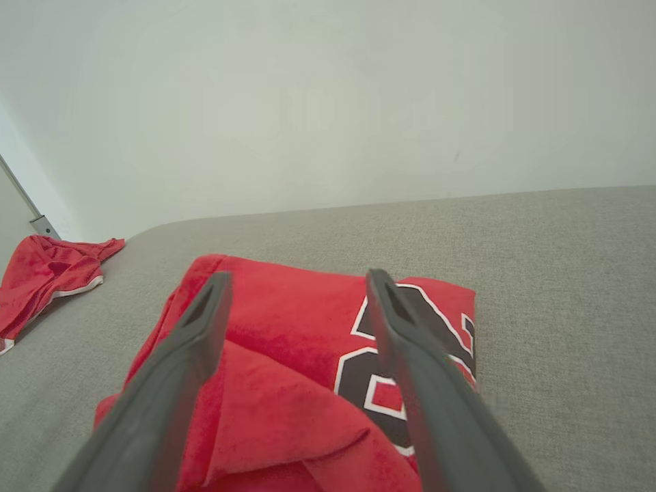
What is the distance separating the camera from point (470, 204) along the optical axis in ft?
1.250

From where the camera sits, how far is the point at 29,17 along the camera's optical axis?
2.360ft

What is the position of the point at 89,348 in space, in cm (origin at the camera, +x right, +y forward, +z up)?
(-23.6, 30.7, -10.1)

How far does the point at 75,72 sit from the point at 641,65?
1.027 m

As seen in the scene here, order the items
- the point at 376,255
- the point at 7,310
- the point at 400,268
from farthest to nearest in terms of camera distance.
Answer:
the point at 7,310, the point at 376,255, the point at 400,268

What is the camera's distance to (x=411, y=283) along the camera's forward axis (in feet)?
0.700

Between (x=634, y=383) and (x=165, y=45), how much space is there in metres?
0.797

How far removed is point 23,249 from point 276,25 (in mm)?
506

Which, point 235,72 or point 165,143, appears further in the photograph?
point 165,143

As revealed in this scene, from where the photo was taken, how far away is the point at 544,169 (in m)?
0.499

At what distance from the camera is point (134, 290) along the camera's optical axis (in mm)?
384

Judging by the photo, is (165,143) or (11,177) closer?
(165,143)

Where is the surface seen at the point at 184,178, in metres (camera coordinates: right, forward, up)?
(-0.333, 0.772, 0.157)

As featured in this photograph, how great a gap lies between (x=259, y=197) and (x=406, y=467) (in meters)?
0.645

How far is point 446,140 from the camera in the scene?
1.744ft

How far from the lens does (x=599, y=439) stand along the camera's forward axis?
0.145 metres

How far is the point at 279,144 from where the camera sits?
2.100 ft

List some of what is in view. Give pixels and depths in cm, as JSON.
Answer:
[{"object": "jersey", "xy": [296, 402], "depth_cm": 15.5}]
